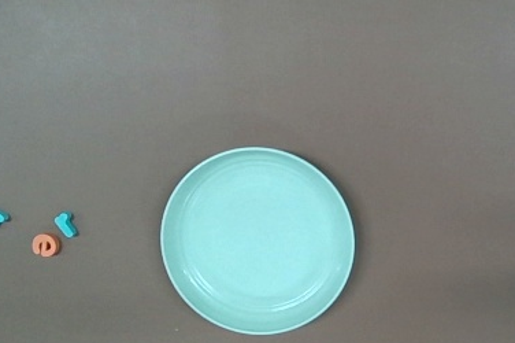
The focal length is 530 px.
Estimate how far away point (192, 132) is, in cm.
54.4
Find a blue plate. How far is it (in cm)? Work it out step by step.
Location: (258, 229)
Edge pixels: (160, 241), (354, 241)
Size in the image = 354 − 160 = 194 px
Real size ≈ 19.8 cm
Distance from the camera = focal length × real size / size in the image = 530 × 19.8 / 194 = 54.1 cm
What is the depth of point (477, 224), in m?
0.559
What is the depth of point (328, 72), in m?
0.529
